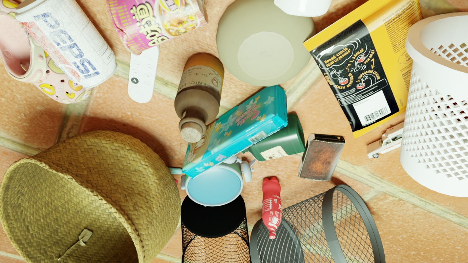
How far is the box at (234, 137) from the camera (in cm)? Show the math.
Edges: (183, 162), (286, 100)
Actual size ~ 21.5 cm
Size in the image = sqrt((286 - 183)**2 + (162 - 100)**2) = 120 px
Focal length ~ 340 px
Depth = focal length * actual size / size in the image = 340 * 21.5 / 120 = 60.9 cm
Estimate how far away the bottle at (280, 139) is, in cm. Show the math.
Edges: (244, 153), (293, 113)
Actual size ~ 11.9 cm
Size in the image = sqrt((293 - 244)**2 + (153 - 113)**2) = 63 px
Depth = focal length * actual size / size in the image = 340 * 11.9 / 63 = 64.2 cm
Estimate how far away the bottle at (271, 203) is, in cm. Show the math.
Edges: (273, 176), (273, 239)
Actual size ~ 13.5 cm
Size in the image = 239 - 176 = 63 px
Depth = focal length * actual size / size in the image = 340 * 13.5 / 63 = 72.9 cm
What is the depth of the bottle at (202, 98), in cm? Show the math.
Edges: (204, 53), (191, 142)
Actual size ~ 13.8 cm
Size in the image = sqrt((204 - 191)**2 + (142 - 53)**2) = 90 px
Depth = focal length * actual size / size in the image = 340 * 13.8 / 90 = 52.1 cm
